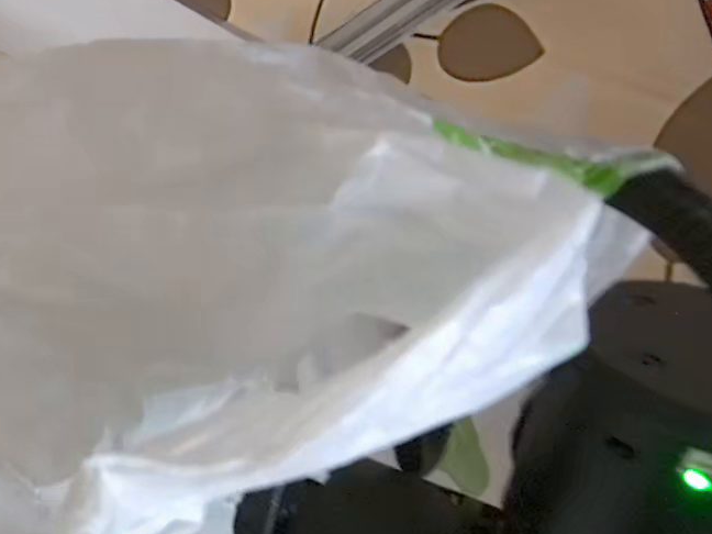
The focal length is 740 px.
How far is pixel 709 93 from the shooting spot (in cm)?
73.6

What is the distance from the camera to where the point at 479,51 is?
824mm

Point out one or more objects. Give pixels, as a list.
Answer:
- bag (126,251)

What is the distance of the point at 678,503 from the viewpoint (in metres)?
0.173

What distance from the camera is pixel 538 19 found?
2.634 ft
